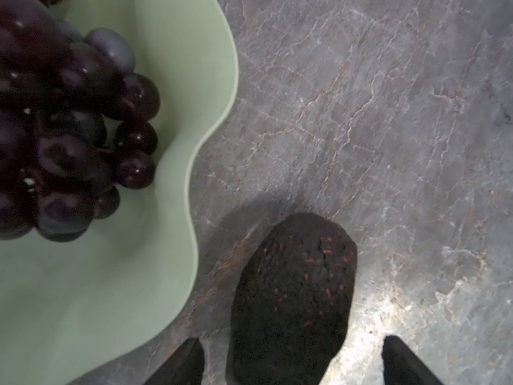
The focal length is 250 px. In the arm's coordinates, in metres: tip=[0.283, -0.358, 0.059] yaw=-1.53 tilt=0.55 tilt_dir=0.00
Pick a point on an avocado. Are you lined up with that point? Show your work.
Avocado: pixel (296, 278)
Going straight down, the gripper lands at: (284, 355)
Gap right in the picture ≈ 0.005 m
Gap up in the picture ≈ 0.027 m
Picture right, in the arm's axes = (cos(yaw), sin(yaw)) = (cos(-1.53), sin(-1.53)) = (0.041, -0.999)
Picture up, in the arm's axes = (-sin(yaw), cos(yaw)) = (0.999, 0.041)
Move = gap right × picture right + gap up × picture up = 0.005 × (0.041, -0.999) + 0.027 × (0.999, 0.041) = (0.027, -0.004) m
New position = tip + move = (0.283, -0.358) + (0.027, -0.004) = (0.310, -0.362) m
Length of the move = √(0.027² + (-0.004)²) = 0.027 m
Lined up (within 0.02 m)? 0.027 ≥ 0.02, so no
